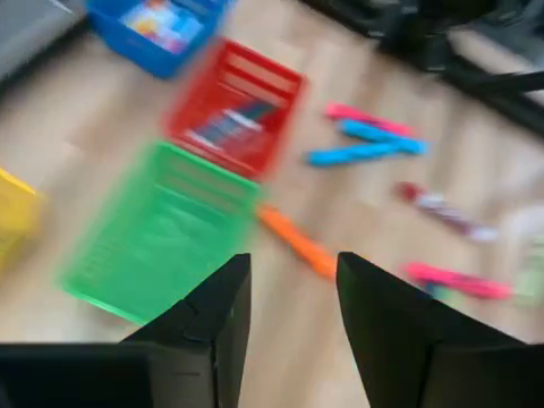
Q: For this image, determine the depth of the spot at (417, 367).
A: 64 millimetres.
Q: Let me know whether the spot at (332, 231) is farther from the camera than 300 millimetres.
A: Yes.
Q: How far away from the viewer does the spot at (108, 200) sit?
A: 351 millimetres.
Q: What's the depth of the spot at (406, 75) in this frame?
A: 575 millimetres.
Q: How far is the spot at (226, 113) from me, looking through this camera?
A: 433 millimetres.
Q: Compute the depth of the spot at (10, 28) in camera coordinates.
A: 406 millimetres.
Q: what depth is the spot at (364, 247) at
A: 412 millimetres.
